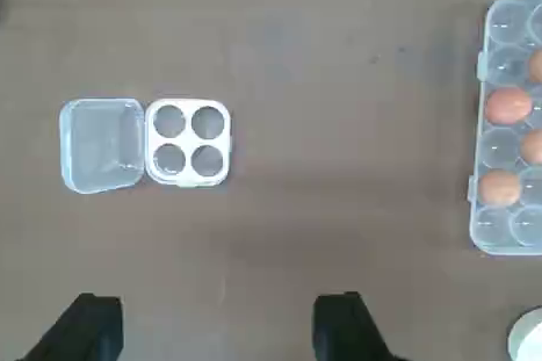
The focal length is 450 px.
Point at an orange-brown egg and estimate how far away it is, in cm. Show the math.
Pixel: (499, 188)
Endpoints: (499, 171), (499, 207)
Span in the image = 207 - 171 = 36 px
Physical span ≈ 4.2 cm
Distance = focal length × physical span / span in the image = 450 × 4.2 / 36 = 52.5 cm
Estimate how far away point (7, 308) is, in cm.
62.1
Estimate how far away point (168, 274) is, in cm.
60.1
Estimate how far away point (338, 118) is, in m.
0.558
